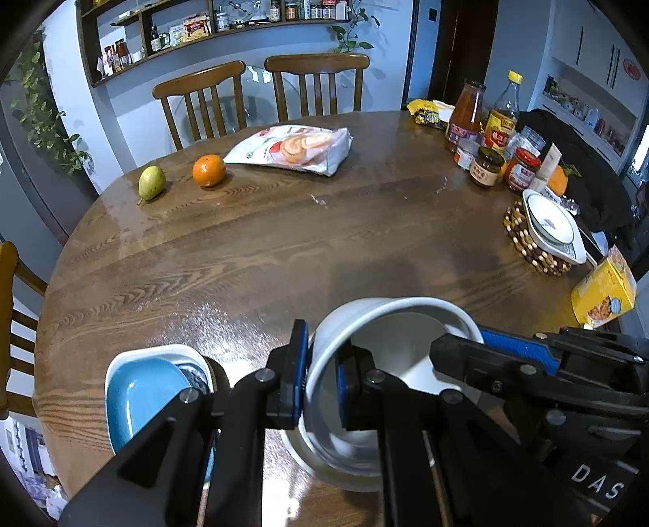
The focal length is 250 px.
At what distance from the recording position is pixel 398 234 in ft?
1.08

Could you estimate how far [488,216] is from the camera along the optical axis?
0.36m

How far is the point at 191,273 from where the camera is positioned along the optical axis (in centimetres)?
29.0

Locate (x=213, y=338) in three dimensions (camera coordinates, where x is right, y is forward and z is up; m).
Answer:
(-0.122, 0.241, -0.080)

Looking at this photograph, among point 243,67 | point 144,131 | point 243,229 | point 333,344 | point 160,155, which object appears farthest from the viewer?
point 160,155

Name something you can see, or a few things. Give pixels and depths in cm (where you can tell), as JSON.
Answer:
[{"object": "yellow box", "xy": [604, 292]}, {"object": "pear", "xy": [151, 183], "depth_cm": 35.6}, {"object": "table", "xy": [243, 264], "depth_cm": 29.8}, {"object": "snack bag", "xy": [292, 147], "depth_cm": 37.4}, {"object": "deep white bowl", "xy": [399, 344], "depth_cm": 12.2}, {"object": "blue dish", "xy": [141, 389], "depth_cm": 18.5}]

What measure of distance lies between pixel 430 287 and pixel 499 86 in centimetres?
291.7

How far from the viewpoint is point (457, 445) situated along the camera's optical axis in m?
0.04

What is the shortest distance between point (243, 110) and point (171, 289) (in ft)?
3.34

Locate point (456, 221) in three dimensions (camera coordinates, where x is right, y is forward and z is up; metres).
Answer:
(0.204, 0.347, 0.068)

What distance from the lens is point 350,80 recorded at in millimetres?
1163

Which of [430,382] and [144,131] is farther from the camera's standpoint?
[144,131]

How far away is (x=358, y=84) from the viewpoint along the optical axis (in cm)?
86.9

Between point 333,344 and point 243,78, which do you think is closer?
point 333,344

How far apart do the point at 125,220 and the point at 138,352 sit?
30.7 centimetres

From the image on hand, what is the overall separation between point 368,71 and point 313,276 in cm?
146.4

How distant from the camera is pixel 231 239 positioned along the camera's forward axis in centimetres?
32.2

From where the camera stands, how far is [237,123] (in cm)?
112.2
